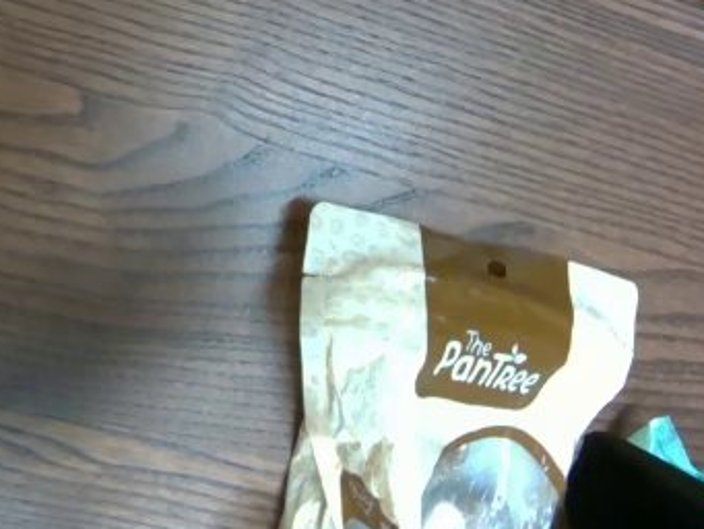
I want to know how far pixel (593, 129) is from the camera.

0.291 metres

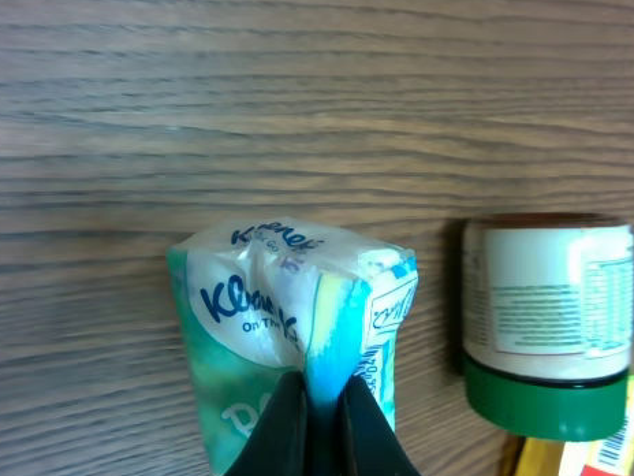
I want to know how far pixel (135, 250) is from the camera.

0.150 metres

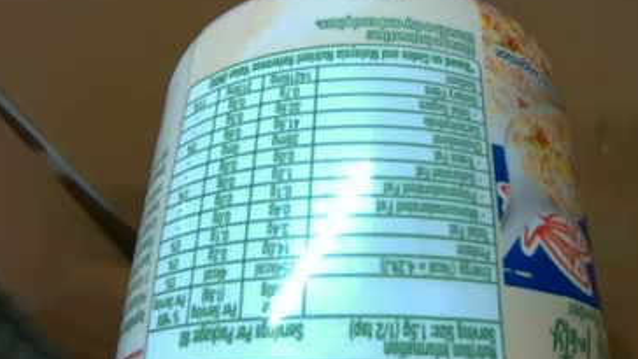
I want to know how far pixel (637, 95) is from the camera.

0.247 metres

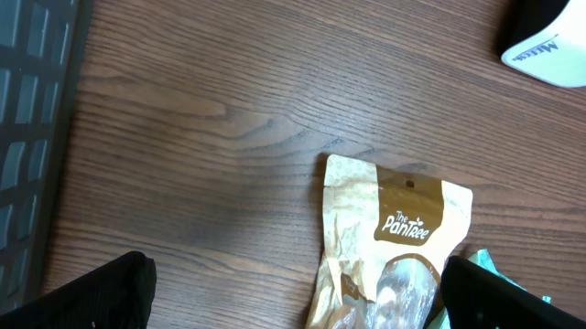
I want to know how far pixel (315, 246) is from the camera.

0.267 metres

